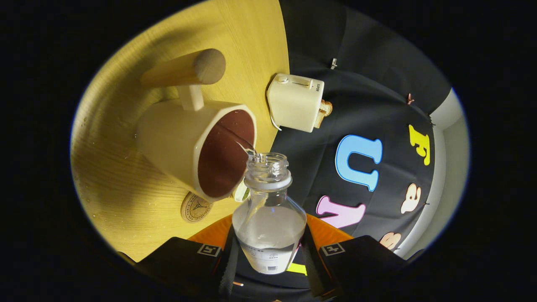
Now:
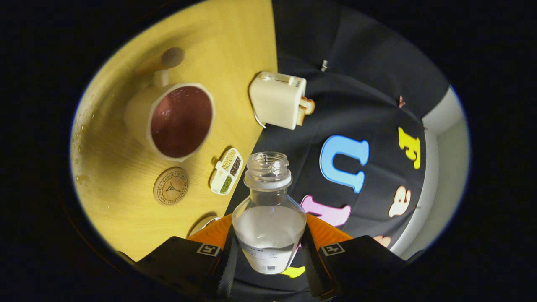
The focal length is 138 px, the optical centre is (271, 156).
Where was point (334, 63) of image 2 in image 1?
[343, 62]
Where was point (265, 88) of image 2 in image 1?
[285, 92]
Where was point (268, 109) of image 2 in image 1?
[287, 112]
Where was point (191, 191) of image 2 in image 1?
[216, 204]
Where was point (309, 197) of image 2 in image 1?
[326, 197]
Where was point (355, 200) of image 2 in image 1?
[369, 198]
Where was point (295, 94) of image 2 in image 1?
[316, 98]
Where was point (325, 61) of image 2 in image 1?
[335, 59]
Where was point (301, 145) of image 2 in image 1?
[316, 146]
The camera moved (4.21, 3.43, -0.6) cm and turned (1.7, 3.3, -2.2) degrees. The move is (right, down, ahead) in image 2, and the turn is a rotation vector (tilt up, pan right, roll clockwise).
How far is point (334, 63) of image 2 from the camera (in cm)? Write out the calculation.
Same point in image 1: (343, 62)
Lens distortion: too large to triangulate
Estimated depth ≈ 65.9 cm
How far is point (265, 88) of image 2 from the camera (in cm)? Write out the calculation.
Same point in image 1: (285, 92)
Lens distortion: too large to triangulate
Estimated depth ≈ 34.7 cm
